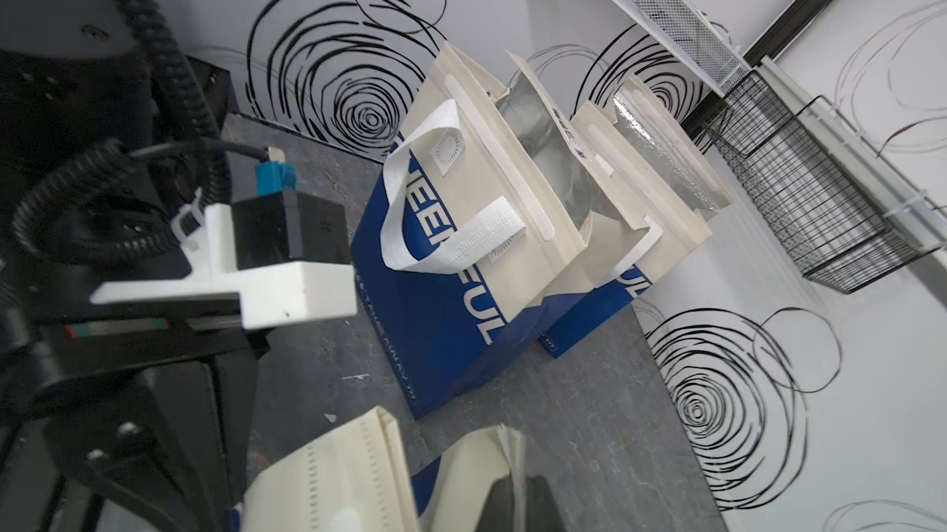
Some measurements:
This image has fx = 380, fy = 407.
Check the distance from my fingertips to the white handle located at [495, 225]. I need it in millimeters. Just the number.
187
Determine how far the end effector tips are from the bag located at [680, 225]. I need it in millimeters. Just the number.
386
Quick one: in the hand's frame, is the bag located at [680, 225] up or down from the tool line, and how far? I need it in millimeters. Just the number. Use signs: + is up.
-50
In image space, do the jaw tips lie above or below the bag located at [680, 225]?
below
